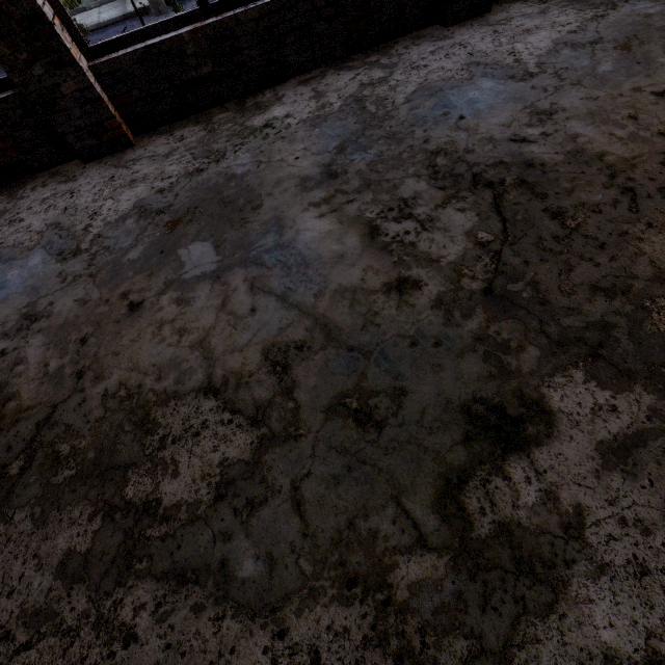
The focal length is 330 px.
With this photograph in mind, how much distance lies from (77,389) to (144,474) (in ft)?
2.76

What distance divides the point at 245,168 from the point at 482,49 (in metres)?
2.89

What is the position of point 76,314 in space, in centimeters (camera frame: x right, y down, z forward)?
(-195, -14, 253)

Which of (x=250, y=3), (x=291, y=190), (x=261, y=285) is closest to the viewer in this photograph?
(x=261, y=285)

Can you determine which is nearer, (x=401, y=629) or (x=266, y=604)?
(x=401, y=629)

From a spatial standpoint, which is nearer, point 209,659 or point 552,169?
point 209,659

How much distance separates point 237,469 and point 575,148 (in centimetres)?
328

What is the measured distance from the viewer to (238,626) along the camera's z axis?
1400 millimetres

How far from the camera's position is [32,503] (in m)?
1.82

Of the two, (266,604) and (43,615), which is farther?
(43,615)

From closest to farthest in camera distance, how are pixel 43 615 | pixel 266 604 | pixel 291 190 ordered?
pixel 266 604, pixel 43 615, pixel 291 190

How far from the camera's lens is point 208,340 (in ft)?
7.19

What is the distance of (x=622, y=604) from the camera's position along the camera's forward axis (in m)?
1.24

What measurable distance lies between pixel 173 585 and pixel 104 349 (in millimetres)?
1551

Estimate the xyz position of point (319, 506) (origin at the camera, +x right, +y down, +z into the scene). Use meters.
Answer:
(-0.06, 0.83, 1.58)

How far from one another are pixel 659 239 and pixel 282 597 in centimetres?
284

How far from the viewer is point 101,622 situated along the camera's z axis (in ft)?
4.88

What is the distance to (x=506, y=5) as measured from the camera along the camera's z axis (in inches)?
158

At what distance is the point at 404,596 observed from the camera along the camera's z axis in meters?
1.36

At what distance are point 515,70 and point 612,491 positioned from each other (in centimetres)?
378

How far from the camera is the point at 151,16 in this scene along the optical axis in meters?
10.8

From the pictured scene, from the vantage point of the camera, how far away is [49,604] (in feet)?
5.11

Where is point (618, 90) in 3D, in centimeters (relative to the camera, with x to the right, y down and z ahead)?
(242, -205, 282)
